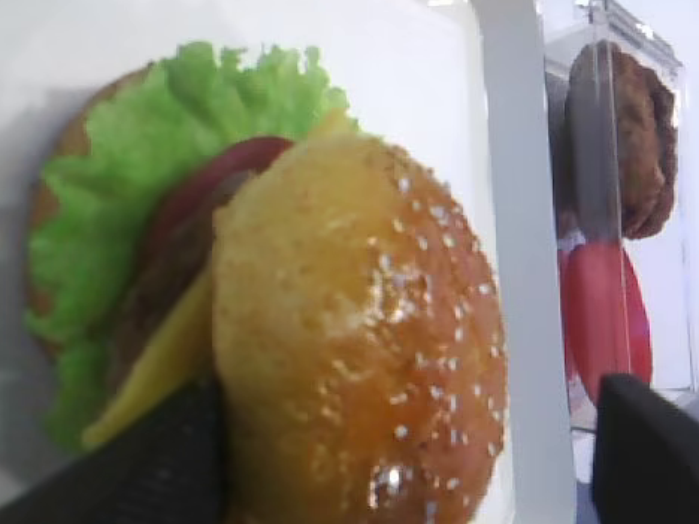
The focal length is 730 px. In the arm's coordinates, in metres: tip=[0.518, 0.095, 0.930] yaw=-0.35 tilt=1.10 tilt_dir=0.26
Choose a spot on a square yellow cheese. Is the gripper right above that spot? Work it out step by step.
Square yellow cheese: pixel (150, 390)
Where the gripper would land: (411, 457)
Error right in the image ≈ -0.029 m
Error up in the image ≈ 0.011 m
Image right, in the arm's axes = (cos(yaw), sin(yaw)) = (cos(-0.35), sin(-0.35)) = (0.939, -0.343)
Image up, in the arm's axes = (-sin(yaw), cos(yaw)) = (0.343, 0.939)
Move = error right × image right + error up × image up = -0.029 × (0.939, -0.343) + 0.011 × (0.343, 0.939) = (-0.023, 0.020) m
New position = tip + move = (0.518, 0.095) + (-0.023, 0.020) = (0.495, 0.115) m
Length of the move = √((-0.023)² + 0.020²) = 0.030 m
Lined up (within 0.02 m)? 0.030 ≥ 0.02, so no
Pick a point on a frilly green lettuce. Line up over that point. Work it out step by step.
Frilly green lettuce: pixel (121, 190)
Where the gripper would land: (411, 457)
Error right in the image ≈ -0.021 m
Error up in the image ≈ 0.049 m
Image right, in the arm's axes = (cos(yaw), sin(yaw)) = (cos(-0.35), sin(-0.35)) = (0.939, -0.343)
Image up, in the arm's axes = (-sin(yaw), cos(yaw)) = (0.343, 0.939)
Move = error right × image right + error up × image up = -0.021 × (0.939, -0.343) + 0.049 × (0.343, 0.939) = (-0.003, 0.053) m
New position = tip + move = (0.518, 0.095) + (-0.003, 0.053) = (0.515, 0.148) m
Length of the move = √((-0.003)² + 0.053²) = 0.053 m
Lined up already (within 0.02 m)? 0.053 ≥ 0.02, so no
